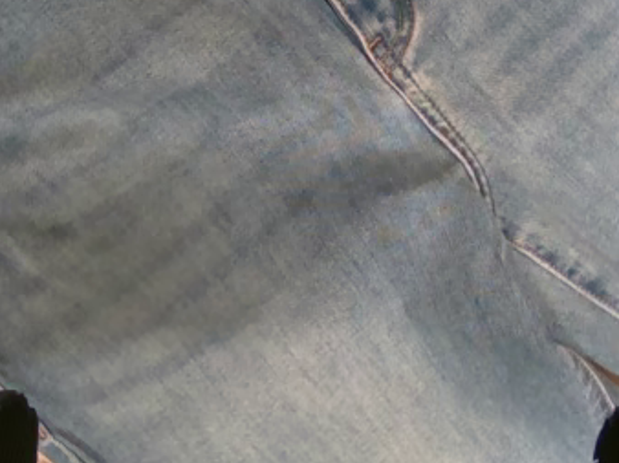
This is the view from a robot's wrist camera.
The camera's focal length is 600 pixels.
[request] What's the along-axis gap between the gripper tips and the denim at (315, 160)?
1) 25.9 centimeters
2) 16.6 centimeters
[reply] 2) 16.6 centimeters
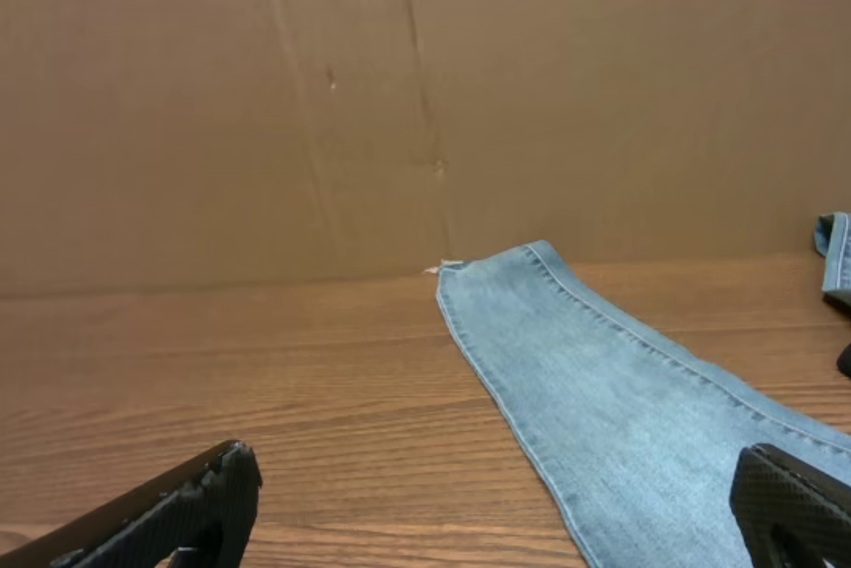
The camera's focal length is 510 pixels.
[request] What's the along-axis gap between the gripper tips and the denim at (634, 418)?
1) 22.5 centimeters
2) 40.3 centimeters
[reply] 1) 22.5 centimeters
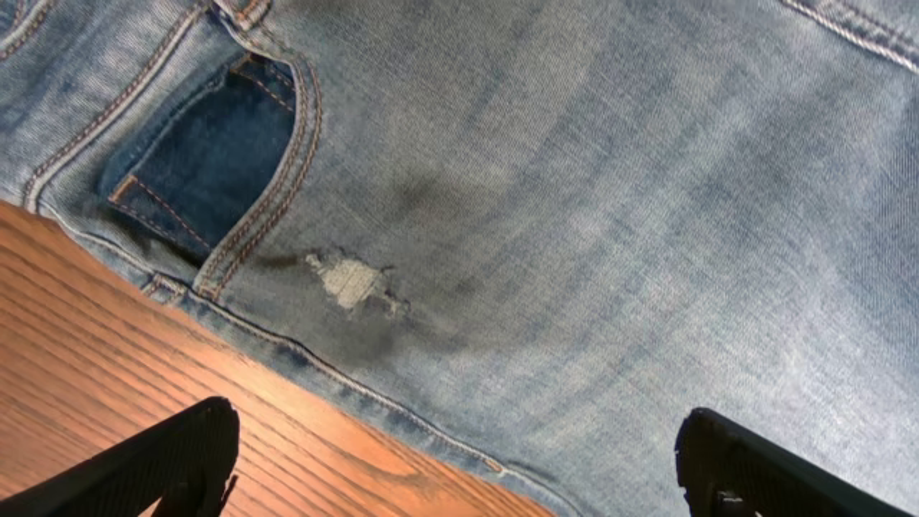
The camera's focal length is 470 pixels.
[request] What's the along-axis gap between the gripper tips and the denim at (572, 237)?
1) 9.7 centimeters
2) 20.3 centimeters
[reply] 1) 9.7 centimeters
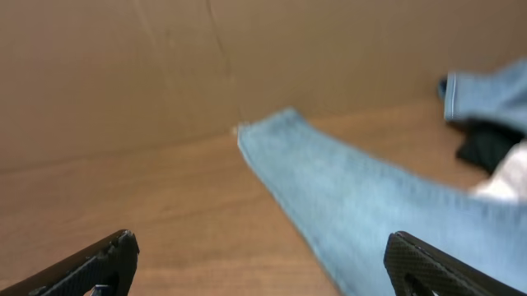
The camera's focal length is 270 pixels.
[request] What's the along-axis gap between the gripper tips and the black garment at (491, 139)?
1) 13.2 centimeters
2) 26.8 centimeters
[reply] 2) 26.8 centimeters
